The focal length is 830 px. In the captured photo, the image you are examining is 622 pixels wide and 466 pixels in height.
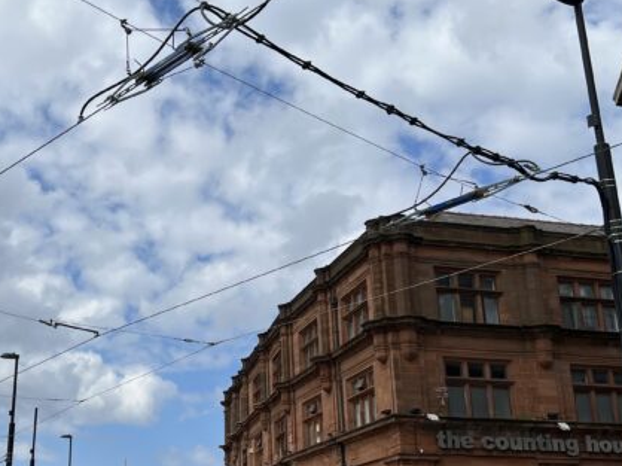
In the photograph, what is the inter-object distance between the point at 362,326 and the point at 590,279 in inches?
360

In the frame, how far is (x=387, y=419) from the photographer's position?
28408 millimetres

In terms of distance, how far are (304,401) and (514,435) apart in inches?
402

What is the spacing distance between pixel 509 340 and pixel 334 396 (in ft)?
23.5

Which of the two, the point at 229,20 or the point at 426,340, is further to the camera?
the point at 426,340

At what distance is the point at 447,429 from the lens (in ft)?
94.4

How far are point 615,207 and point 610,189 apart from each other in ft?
0.82

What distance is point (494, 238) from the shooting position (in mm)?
32238

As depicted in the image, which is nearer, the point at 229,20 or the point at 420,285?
the point at 229,20

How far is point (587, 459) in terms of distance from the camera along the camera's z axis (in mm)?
30059

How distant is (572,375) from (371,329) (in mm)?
7654

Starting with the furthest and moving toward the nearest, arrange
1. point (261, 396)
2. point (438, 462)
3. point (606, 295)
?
1. point (261, 396)
2. point (606, 295)
3. point (438, 462)

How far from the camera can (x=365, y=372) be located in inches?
1227

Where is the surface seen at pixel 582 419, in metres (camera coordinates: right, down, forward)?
(9.70, 6.75, 31.12)

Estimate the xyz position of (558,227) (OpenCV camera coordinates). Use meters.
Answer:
(10.31, -0.19, 36.69)

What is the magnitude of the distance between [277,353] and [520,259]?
1404cm

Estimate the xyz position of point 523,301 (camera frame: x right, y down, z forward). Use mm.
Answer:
(7707, 2557, 31705)

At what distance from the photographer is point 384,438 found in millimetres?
29004

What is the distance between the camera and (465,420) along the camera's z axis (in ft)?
94.9

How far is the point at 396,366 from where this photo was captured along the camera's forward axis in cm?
2921

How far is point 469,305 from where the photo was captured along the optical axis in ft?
104

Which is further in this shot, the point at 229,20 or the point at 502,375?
the point at 502,375

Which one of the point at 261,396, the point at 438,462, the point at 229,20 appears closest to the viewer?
the point at 229,20
